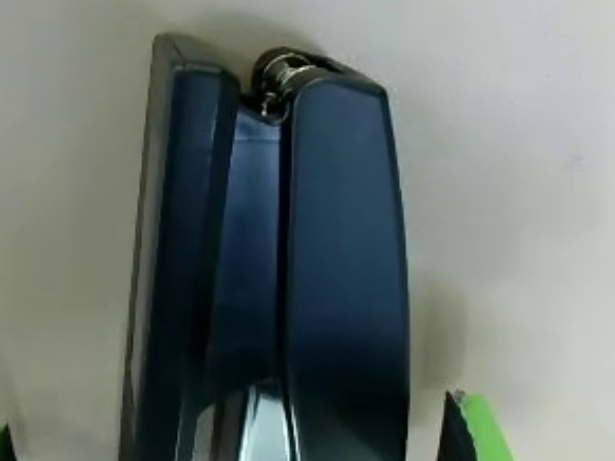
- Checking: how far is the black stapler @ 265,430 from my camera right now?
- 0.129 m
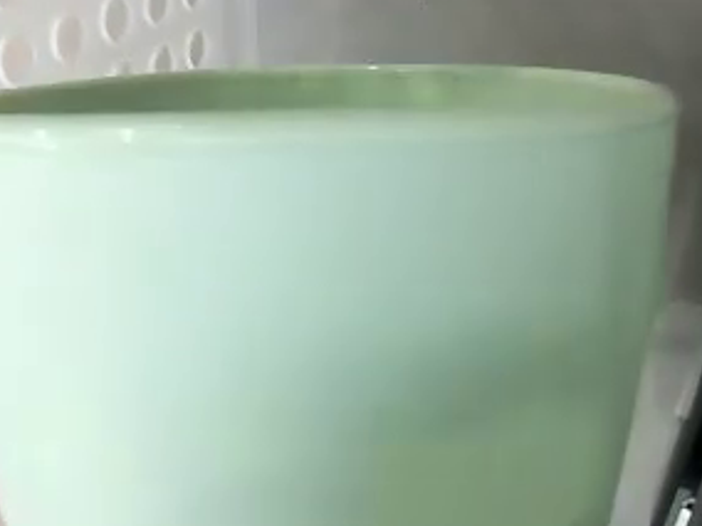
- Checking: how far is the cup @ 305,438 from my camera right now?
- 0.068 m
